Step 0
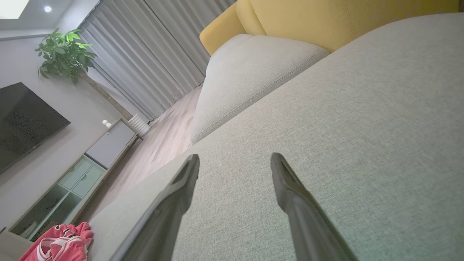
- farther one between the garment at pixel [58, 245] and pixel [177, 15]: pixel [177, 15]
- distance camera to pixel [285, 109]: 0.3 m
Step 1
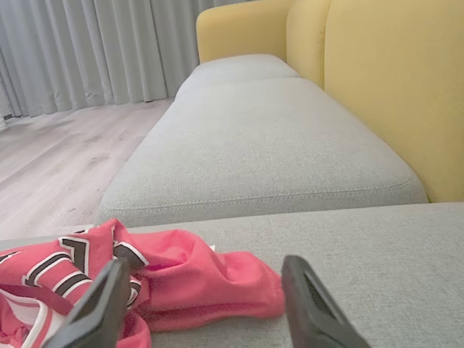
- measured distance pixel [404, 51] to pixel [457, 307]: 0.6 m
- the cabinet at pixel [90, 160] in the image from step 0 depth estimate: 2.1 m
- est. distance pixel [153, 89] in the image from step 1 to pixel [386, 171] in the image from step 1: 3.4 m
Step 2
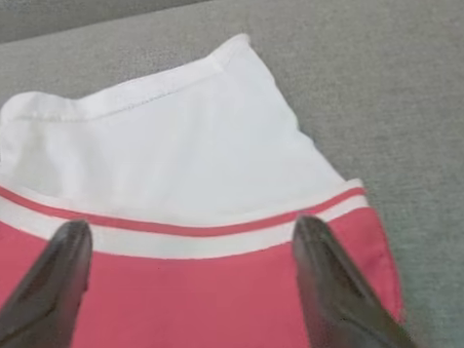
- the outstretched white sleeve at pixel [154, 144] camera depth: 0.2 m
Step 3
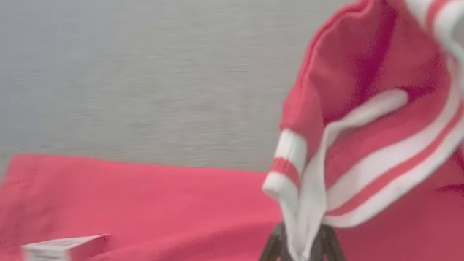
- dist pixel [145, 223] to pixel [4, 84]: 0.2 m
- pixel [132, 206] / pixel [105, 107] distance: 0.1 m
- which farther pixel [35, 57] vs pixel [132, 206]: pixel [35, 57]
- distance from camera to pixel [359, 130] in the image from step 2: 0.2 m
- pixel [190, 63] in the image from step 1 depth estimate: 3.7 m
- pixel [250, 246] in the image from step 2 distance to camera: 0.2 m
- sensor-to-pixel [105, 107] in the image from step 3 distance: 0.3 m
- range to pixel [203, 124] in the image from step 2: 0.2 m
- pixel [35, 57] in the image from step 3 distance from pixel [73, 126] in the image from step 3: 0.1 m
